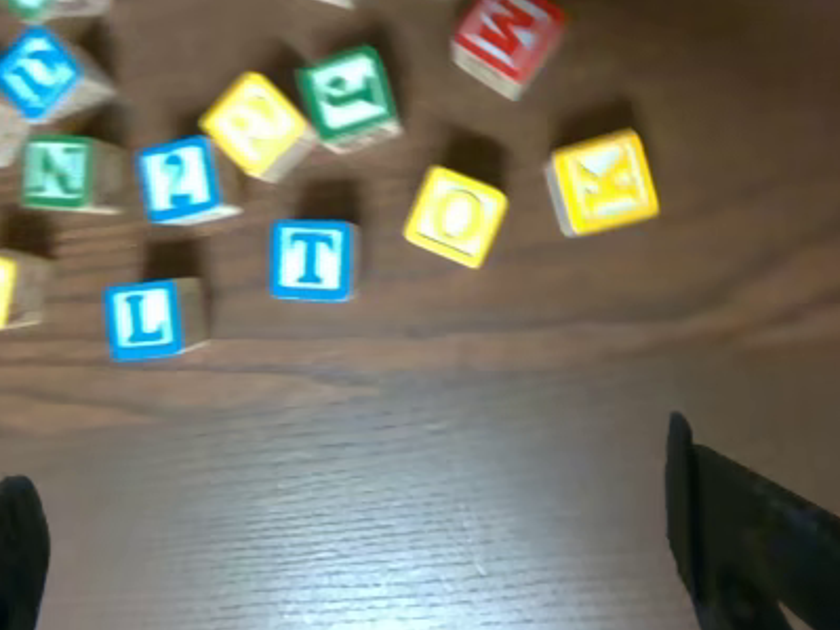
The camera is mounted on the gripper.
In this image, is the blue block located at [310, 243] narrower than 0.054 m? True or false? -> true
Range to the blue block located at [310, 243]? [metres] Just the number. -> 0.264
